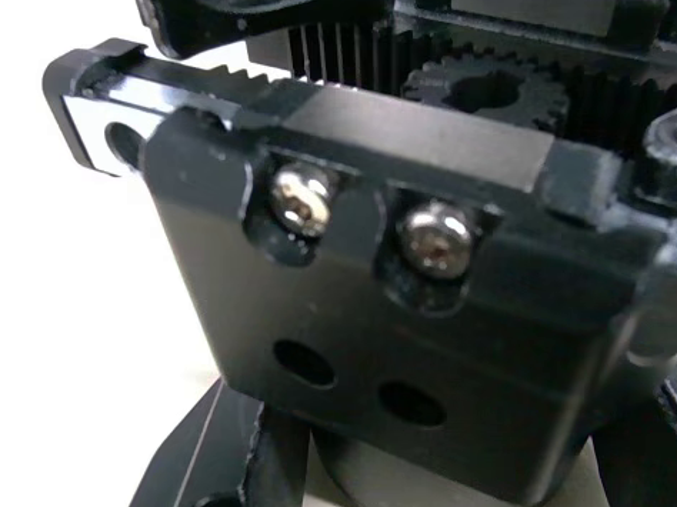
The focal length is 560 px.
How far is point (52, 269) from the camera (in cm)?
12.1
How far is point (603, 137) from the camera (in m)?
0.067
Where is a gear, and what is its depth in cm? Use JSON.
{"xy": [504, 89], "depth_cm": 6.1}
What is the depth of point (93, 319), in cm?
11.2
